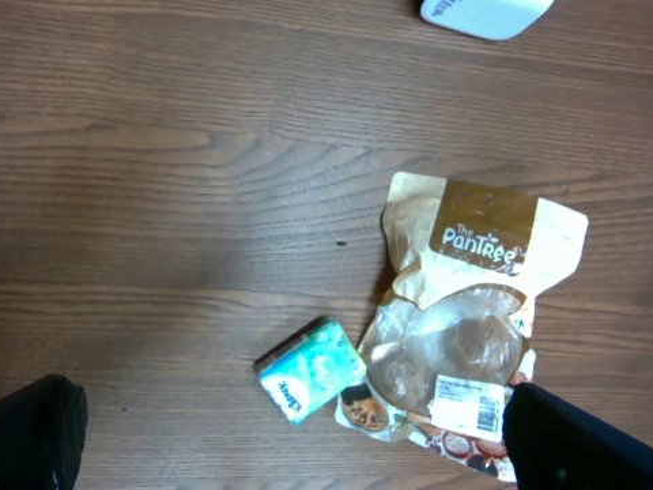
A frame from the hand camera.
(1) The teal packet seen at 313,365 sits on which side of the fingers, left or right?
Solution: right
(2) Determine the axial distance between the fingertips and the teal packet seen at 313,365. In m, please.
Solution: 0.196
